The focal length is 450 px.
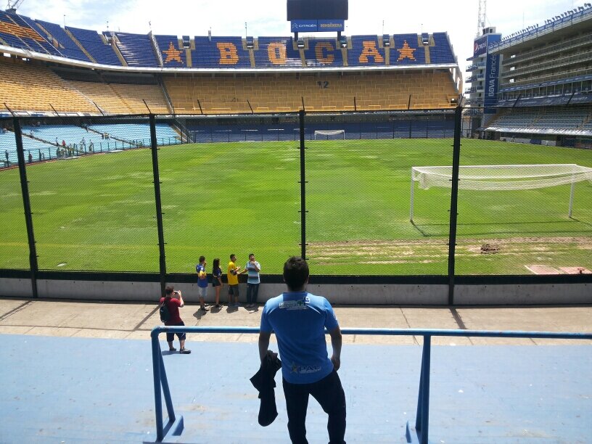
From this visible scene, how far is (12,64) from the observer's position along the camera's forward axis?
48188mm

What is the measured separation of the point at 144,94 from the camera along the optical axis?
211ft

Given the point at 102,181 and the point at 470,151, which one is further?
the point at 470,151

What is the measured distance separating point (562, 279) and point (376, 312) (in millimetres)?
3510

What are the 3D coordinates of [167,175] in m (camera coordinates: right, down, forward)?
(-7.54, -2.70, 26.28)

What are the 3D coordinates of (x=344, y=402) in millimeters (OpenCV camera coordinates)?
(325, 1214, 3023)

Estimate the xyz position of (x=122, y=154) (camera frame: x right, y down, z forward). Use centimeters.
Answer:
(-1537, -600, 3972)

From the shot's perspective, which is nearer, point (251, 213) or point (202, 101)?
point (251, 213)

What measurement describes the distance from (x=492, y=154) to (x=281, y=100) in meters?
41.0

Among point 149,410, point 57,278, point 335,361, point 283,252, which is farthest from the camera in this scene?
point 283,252

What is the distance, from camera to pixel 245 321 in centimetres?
799

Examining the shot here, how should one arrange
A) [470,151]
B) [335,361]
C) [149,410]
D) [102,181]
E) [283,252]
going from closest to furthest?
1. [335,361]
2. [149,410]
3. [283,252]
4. [102,181]
5. [470,151]

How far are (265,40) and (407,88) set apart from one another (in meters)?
24.3

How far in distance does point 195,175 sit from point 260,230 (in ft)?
44.3

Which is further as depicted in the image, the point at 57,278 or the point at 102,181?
the point at 102,181

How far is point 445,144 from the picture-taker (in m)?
41.8

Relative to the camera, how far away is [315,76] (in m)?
69.2

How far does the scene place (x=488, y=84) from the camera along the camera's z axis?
69.2 meters

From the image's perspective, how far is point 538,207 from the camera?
16719mm

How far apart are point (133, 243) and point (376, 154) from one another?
2548cm

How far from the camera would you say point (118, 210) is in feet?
56.4

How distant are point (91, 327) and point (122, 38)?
6958 cm

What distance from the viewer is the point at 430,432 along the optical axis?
149 inches
